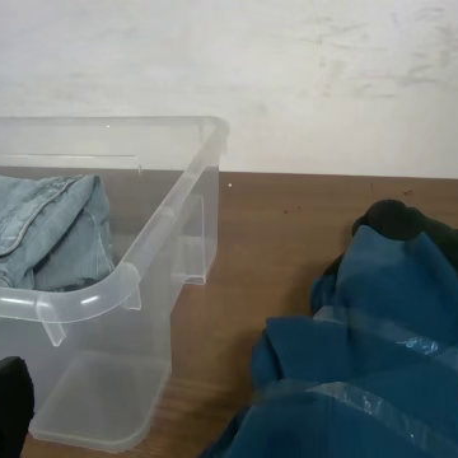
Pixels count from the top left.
(1) Which way should the container at (88, 335) slide to get closer to the centre of the photo, right or left?
Solution: right
(2) Laying a cloth over one half of the frame, left or right, which half leaves the part of the blue garment at (356, 377) uncovered?
Solution: left
